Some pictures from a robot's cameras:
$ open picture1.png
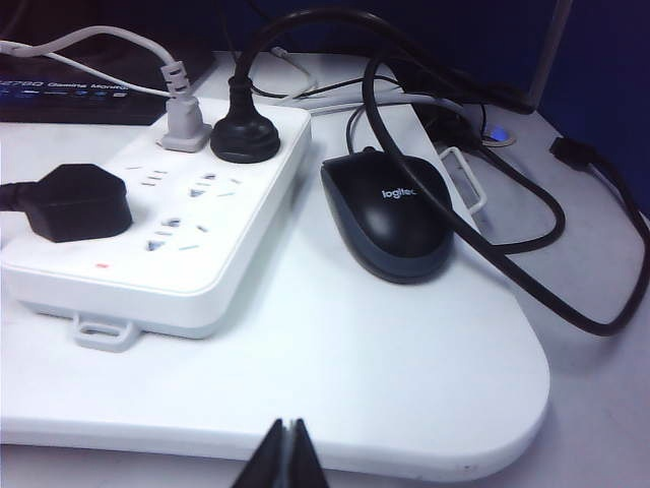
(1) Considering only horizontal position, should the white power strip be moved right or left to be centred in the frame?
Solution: Right
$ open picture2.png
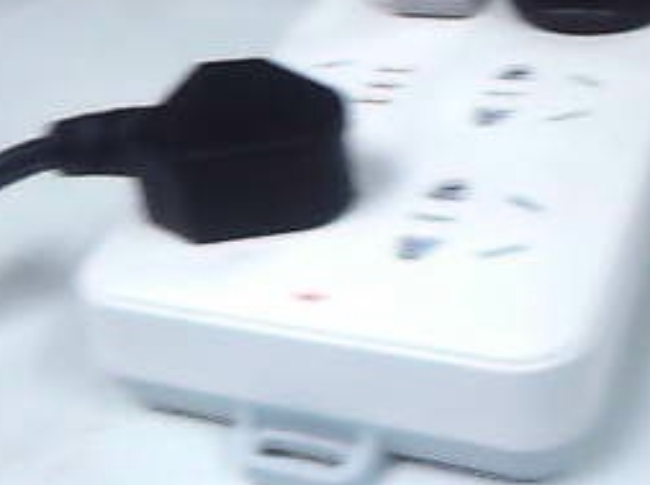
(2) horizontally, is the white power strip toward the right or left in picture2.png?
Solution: Right
